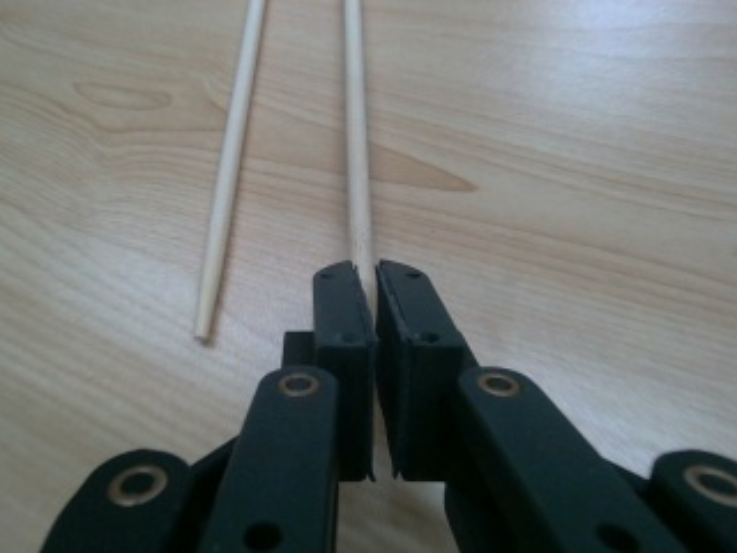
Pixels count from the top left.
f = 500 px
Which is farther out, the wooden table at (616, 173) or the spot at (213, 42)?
spot at (213, 42)
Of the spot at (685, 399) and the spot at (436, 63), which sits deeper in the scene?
spot at (436, 63)
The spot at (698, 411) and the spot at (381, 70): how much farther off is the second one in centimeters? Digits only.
4.6
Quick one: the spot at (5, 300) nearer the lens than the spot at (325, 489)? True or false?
false
